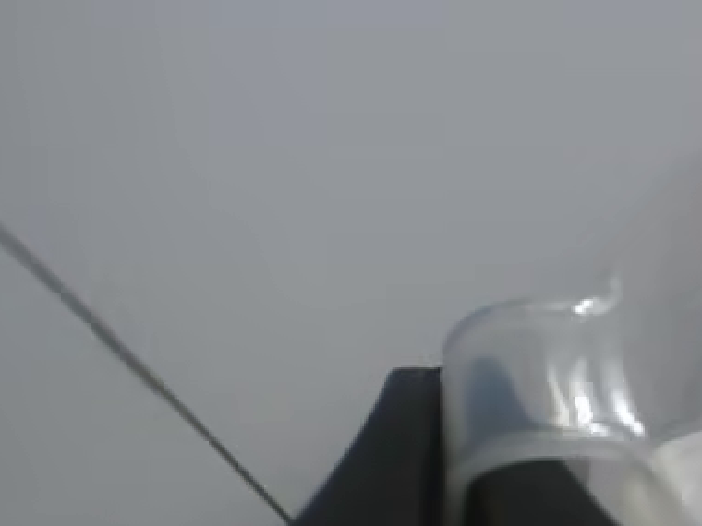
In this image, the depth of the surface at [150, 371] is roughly 0.470 meters.
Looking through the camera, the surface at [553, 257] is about 0.510 meters away.
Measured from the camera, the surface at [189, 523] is 0.503 meters away.
